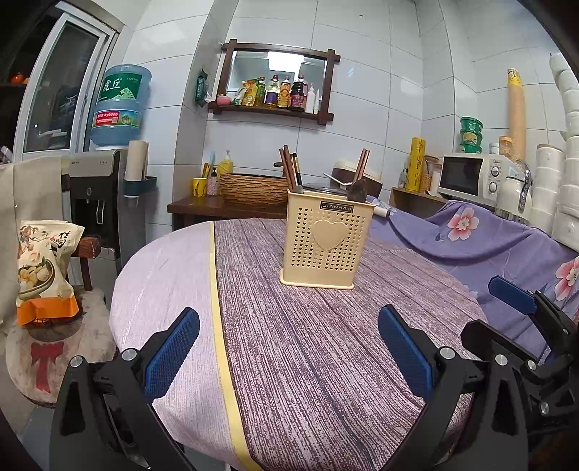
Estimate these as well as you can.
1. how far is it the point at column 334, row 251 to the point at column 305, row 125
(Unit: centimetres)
116.3
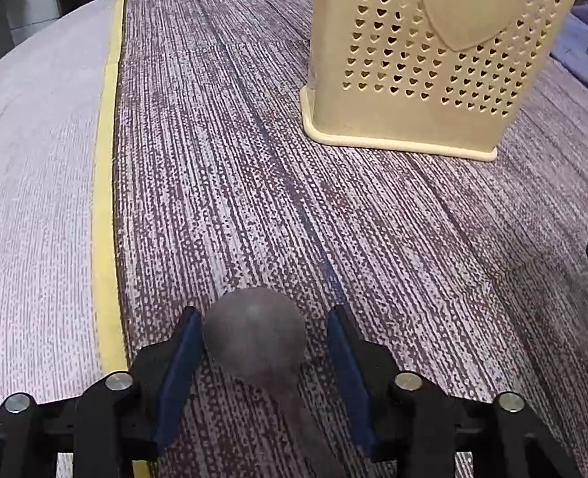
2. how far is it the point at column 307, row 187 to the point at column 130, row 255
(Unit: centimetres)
8.9
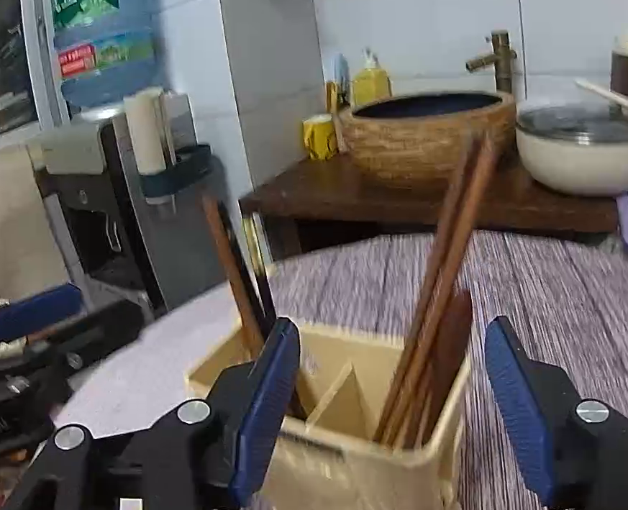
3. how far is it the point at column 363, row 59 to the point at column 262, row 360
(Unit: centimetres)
121.9
